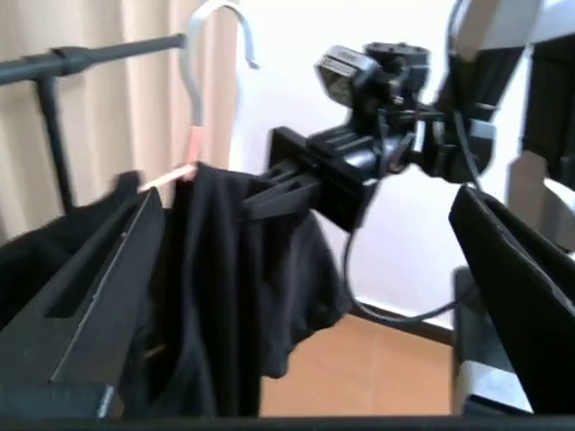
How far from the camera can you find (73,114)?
691 millimetres

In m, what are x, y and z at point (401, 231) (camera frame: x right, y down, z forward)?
(0.429, 0.061, 1.465)

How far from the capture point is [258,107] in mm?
1409

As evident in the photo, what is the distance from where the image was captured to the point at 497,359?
0.506m

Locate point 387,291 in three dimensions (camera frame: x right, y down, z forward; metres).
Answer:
(0.411, 0.314, 1.605)

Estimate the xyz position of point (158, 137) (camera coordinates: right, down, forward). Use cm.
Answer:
(-34.4, -21.0, 103.2)

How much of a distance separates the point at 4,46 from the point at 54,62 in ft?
0.236

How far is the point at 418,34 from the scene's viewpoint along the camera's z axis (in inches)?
45.90

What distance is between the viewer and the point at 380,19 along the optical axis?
118.4 cm

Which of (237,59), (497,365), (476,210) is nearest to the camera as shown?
(476,210)

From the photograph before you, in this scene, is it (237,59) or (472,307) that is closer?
(472,307)

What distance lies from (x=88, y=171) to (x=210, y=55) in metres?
0.592

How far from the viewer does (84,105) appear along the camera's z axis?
0.711m

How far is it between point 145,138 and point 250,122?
0.544m

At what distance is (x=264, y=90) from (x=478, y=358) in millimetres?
1129

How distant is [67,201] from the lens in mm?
518

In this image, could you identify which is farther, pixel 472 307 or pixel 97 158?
pixel 97 158

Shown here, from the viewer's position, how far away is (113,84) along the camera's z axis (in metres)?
0.774

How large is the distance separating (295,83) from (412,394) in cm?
123.6

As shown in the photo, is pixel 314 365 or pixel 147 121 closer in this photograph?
pixel 147 121

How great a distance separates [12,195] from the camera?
63.5 centimetres

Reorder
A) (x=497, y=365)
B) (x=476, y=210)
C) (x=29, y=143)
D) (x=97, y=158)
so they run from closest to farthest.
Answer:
(x=476, y=210), (x=497, y=365), (x=29, y=143), (x=97, y=158)

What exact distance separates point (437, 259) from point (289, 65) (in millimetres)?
893
